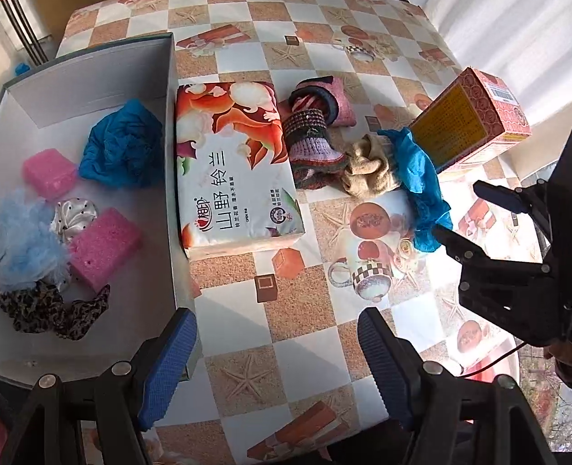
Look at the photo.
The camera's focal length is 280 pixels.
Question: camera to the point at (456, 39) longer than camera to the point at (280, 249)? True or false?
Answer: true

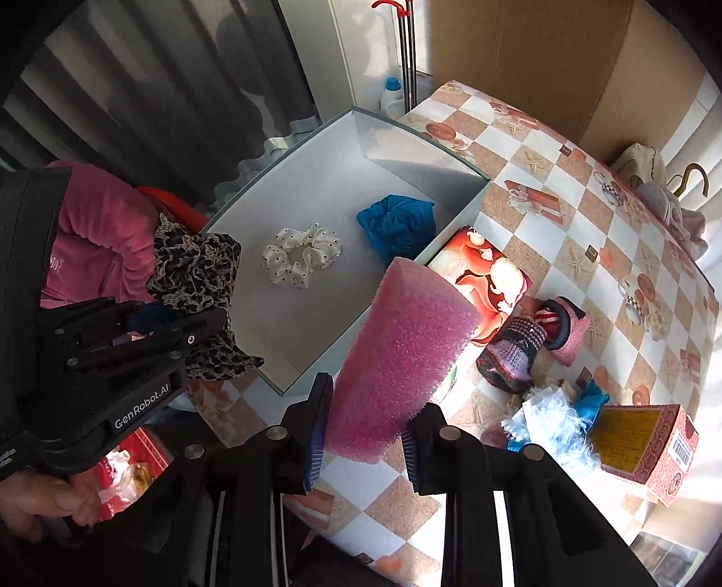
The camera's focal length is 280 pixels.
Question: camera to the point at (191, 352) longer than camera to the point at (465, 150)? True or false?
Answer: false

